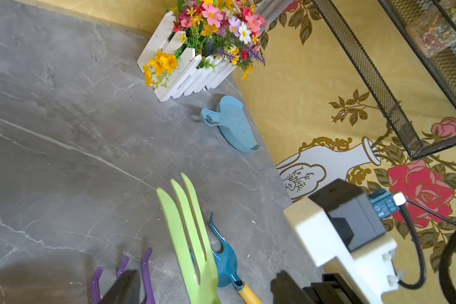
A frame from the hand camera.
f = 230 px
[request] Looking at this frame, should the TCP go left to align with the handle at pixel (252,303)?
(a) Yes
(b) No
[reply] b
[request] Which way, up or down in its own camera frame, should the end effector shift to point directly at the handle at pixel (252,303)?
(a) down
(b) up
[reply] a
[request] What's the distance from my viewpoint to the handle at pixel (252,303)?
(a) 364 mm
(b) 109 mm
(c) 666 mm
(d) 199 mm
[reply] a
